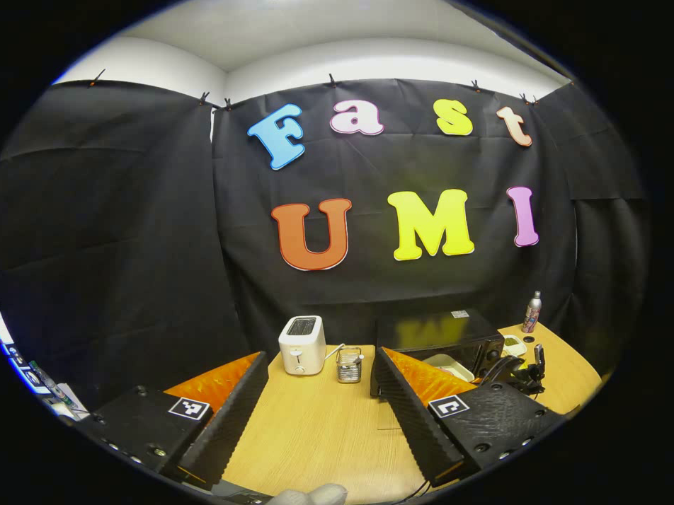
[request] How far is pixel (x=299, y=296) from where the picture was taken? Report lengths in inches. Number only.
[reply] 33.2
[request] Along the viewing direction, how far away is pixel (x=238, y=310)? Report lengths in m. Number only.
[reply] 0.852
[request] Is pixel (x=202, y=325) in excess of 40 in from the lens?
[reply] No
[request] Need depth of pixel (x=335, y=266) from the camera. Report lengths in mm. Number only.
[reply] 838
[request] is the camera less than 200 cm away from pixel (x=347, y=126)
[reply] Yes
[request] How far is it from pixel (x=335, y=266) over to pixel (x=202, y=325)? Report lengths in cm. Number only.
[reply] 56.0
